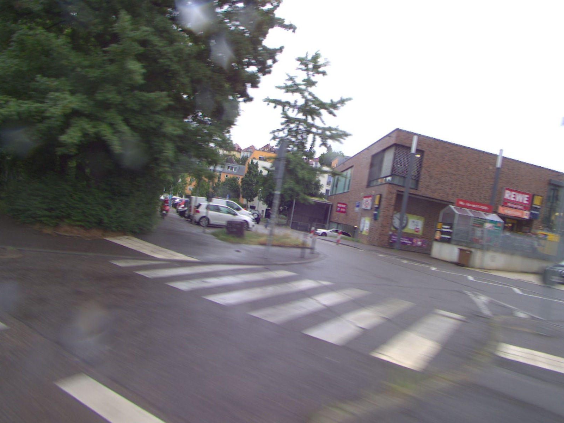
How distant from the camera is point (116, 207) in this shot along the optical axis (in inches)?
398

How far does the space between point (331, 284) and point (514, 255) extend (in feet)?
59.1

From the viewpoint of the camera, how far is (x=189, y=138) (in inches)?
440

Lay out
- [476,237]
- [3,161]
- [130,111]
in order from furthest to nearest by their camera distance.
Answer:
[476,237] → [3,161] → [130,111]

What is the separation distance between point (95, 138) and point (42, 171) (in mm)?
5060

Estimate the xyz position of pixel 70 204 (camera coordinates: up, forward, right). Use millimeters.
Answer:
(174, 9576, -5624)

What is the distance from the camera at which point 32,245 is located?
834 cm

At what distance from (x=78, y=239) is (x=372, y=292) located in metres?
7.77

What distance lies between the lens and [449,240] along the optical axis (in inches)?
867

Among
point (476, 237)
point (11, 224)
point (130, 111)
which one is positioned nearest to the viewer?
point (130, 111)

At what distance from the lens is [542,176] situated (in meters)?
30.1

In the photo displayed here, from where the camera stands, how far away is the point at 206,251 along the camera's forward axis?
10.7m

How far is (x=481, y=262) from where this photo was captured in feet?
65.4

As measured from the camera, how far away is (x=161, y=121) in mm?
9405

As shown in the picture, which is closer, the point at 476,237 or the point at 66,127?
the point at 66,127

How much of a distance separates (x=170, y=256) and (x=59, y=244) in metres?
2.60

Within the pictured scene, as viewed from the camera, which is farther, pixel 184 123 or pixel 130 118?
pixel 184 123

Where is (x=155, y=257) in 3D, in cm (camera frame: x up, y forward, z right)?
(-110, 871, -312)

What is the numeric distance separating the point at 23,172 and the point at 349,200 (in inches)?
1206

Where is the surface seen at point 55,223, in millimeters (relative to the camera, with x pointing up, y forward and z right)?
(-325, 9778, -6141)

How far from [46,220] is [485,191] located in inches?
1200

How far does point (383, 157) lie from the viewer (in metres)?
29.9

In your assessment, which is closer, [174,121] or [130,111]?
[130,111]
